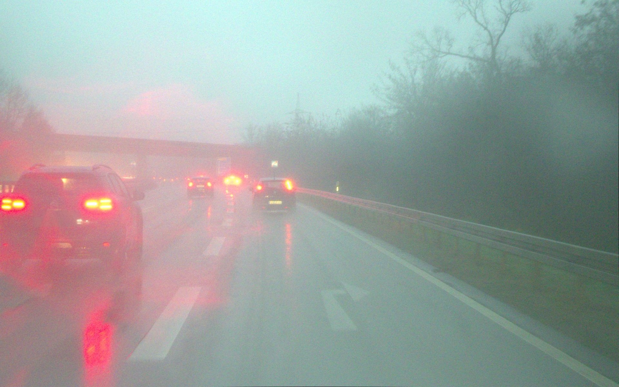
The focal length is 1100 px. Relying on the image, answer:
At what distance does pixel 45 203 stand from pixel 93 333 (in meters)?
1.89

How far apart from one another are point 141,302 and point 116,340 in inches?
25.1

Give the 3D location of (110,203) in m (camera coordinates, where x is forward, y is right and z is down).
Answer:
(15.35, -2.74, 0.20)

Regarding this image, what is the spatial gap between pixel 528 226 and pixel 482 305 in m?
28.6

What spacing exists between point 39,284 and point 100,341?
44.8 inches

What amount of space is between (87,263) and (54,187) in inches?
44.5

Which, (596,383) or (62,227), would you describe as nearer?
(596,383)

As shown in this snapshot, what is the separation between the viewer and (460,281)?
16251 millimetres

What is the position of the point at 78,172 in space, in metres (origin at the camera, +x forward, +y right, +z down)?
(15.32, -3.17, -0.24)

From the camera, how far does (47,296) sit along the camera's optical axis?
15.2 m

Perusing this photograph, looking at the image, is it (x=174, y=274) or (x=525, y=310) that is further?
(x=174, y=274)

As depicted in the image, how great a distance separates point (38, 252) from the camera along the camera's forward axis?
15.1 meters

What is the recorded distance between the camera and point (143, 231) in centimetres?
1541

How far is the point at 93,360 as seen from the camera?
50.2 ft

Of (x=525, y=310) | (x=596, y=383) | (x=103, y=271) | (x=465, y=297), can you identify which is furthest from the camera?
(x=103, y=271)

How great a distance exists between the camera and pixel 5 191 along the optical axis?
15139 mm

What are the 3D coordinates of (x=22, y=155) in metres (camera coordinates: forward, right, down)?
(15.14, -3.91, -0.46)

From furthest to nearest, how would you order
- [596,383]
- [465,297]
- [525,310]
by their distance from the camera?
[465,297] → [525,310] → [596,383]

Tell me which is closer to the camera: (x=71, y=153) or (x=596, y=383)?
(x=596, y=383)

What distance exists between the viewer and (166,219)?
15.6m

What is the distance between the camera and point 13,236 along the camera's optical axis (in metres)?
15.1

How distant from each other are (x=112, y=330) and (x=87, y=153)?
2.46 m

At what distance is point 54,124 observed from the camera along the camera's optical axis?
15156 mm
